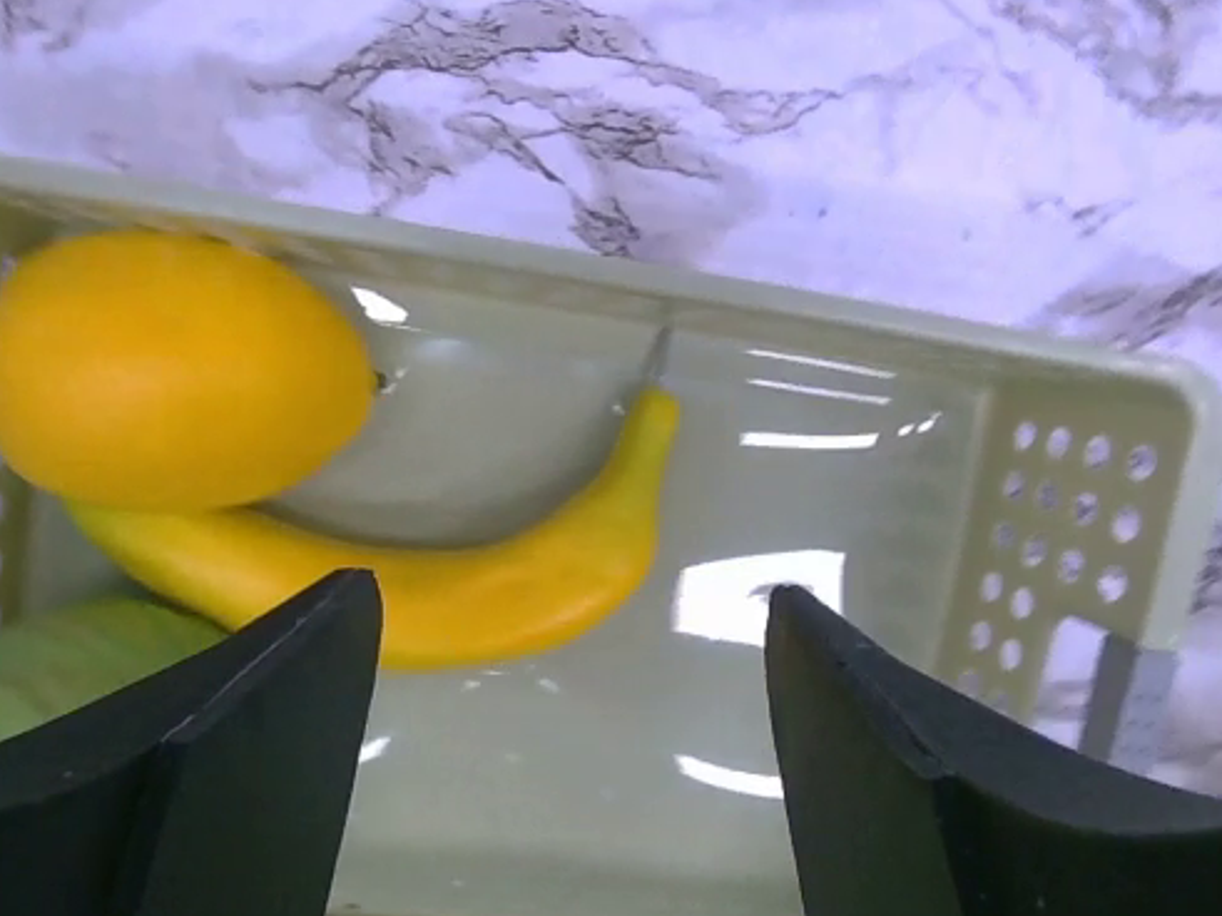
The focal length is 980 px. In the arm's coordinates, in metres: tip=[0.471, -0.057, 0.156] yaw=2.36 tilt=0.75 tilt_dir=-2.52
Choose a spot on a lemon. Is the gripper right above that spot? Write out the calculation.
Lemon: at (143, 369)
Spot straight below the gripper: (517, 492)
Gap right in the picture ≈ -0.081 m
Gap up in the picture ≈ 0.036 m
Picture right, in the arm's axes = (cos(yaw), sin(yaw)) = (cos(2.36), sin(2.36)) = (-0.710, 0.704)
Picture up, in the arm's axes = (-sin(yaw), cos(yaw)) = (-0.704, -0.710)
Move = gap right × picture right + gap up × picture up = -0.081 × (-0.710, 0.704) + 0.036 × (-0.704, -0.710) = (0.032, -0.083) m
New position = tip + move = (0.471, -0.057) + (0.032, -0.083) = (0.503, -0.140) m
Distance to move = √(0.032² + (-0.083)²) = 0.089 m
Lined up (within 0.02 m)? 0.089 ≥ 0.02, so no
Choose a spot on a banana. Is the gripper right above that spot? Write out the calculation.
Banana: at (526, 593)
Spot straight below the gripper: (517, 492)
Gap right in the picture ≈ 0.000 m
Gap up in the picture ≈ -0.023 m
Picture right, in the arm's axes = (cos(yaw), sin(yaw)) = (cos(2.36), sin(2.36)) = (-0.710, 0.704)
Picture up, in the arm's axes = (-sin(yaw), cos(yaw)) = (-0.704, -0.710)
Move = gap right × picture right + gap up × picture up = 0.000 × (-0.710, 0.704) + (-0.023) × (-0.704, -0.710) = (0.016, 0.016) m
New position = tip + move = (0.471, -0.057) + (0.016, 0.016) = (0.487, -0.041) m
Distance to move = √(0.016² + 0.016²) = 0.023 m
Lined up (within 0.02 m)? 0.023 ≥ 0.02, so no
